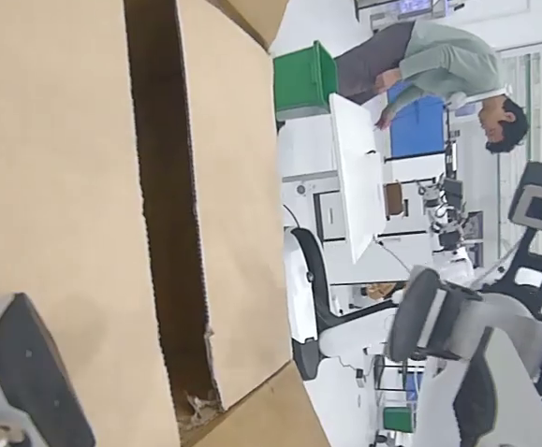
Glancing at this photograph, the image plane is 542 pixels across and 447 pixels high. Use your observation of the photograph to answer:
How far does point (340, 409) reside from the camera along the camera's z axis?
11.564ft

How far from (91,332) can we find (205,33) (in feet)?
0.58

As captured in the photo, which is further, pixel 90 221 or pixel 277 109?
pixel 277 109

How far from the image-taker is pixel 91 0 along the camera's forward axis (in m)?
0.16

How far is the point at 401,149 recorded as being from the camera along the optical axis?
611.1 cm

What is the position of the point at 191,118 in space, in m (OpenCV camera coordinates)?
(-0.039, -0.051, 0.233)

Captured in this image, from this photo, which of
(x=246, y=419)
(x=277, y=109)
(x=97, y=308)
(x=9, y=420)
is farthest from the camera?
(x=277, y=109)

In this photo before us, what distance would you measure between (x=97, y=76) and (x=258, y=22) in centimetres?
18.9

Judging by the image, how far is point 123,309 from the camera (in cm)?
15.6

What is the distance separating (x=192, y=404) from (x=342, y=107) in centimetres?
156.9

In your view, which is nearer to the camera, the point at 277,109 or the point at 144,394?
the point at 144,394

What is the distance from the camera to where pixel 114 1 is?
0.562 ft

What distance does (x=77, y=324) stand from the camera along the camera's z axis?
0.445ft

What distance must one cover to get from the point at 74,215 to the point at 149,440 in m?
0.09

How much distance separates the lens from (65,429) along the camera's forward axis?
90 mm

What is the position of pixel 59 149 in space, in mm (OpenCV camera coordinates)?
(-64, -23, 139)

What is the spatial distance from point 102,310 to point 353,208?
1.48 meters

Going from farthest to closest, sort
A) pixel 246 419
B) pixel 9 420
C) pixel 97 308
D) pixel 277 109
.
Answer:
1. pixel 277 109
2. pixel 246 419
3. pixel 97 308
4. pixel 9 420

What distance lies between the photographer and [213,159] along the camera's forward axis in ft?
0.82

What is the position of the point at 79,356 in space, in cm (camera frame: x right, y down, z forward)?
(-6.1, 4.1, 13.4)

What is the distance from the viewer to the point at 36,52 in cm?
13.5

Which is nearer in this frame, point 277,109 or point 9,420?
point 9,420

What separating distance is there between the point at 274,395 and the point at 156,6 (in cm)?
23.2
